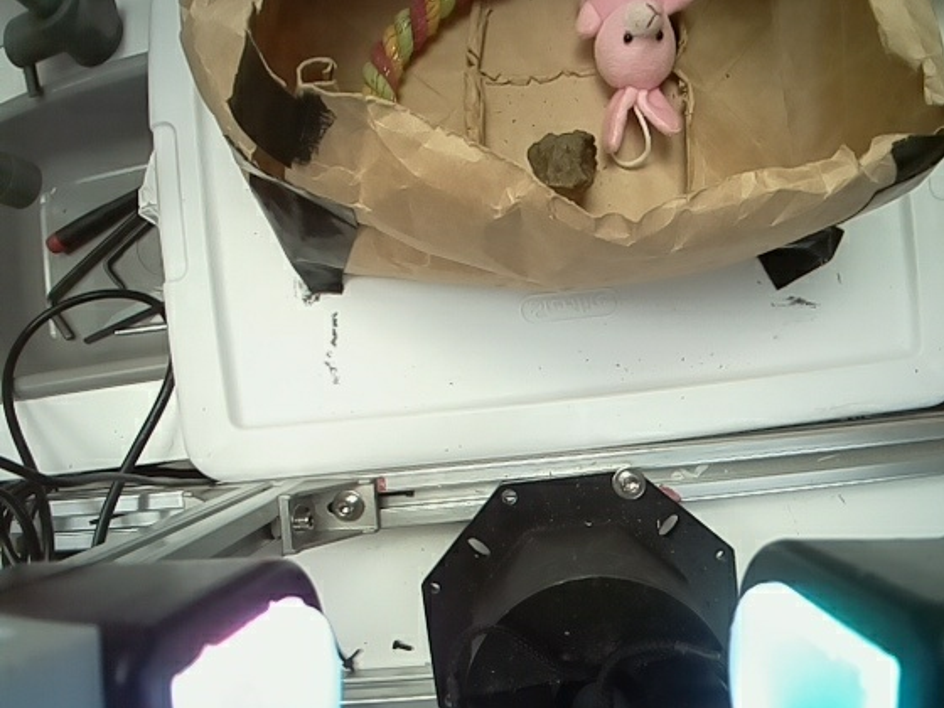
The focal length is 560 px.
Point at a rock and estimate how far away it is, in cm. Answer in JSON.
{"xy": [560, 160], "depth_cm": 26.6}
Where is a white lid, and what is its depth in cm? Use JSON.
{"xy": [557, 359], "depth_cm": 28.2}
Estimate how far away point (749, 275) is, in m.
0.28
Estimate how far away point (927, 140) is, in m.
0.15
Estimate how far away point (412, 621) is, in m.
0.28
